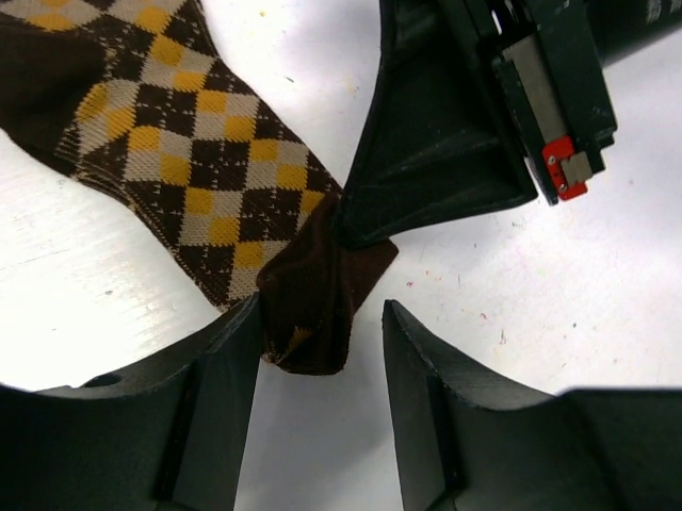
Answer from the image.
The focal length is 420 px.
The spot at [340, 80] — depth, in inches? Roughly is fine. approximately 9 inches
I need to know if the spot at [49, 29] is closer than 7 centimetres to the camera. no
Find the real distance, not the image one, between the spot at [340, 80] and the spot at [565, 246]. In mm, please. approximately 156 millimetres
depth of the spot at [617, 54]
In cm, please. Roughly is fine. approximately 12 centimetres
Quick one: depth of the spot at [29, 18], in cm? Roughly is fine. approximately 17 centimetres
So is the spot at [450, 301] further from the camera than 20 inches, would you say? no
